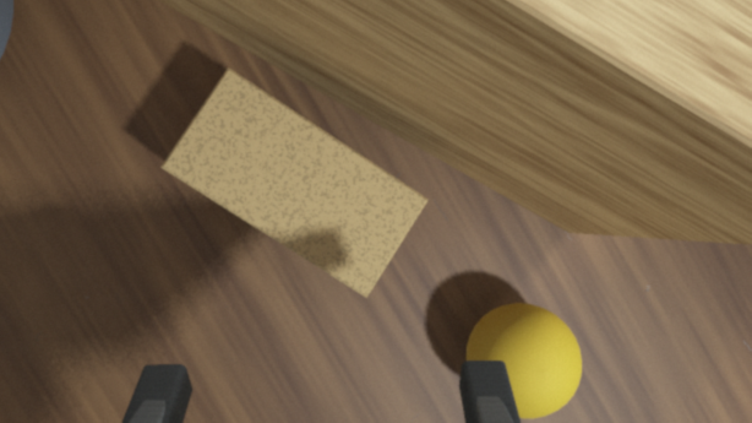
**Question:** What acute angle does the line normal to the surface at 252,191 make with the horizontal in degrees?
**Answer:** 90

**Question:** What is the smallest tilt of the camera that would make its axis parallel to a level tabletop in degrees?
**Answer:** 82

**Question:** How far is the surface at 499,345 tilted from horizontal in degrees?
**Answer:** 52

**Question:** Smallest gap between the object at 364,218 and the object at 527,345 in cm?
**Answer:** 4

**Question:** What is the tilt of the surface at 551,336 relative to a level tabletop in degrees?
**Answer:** 38

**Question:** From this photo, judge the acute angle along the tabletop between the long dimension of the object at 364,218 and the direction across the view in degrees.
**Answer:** 33

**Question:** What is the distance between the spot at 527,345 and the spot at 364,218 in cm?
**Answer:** 7

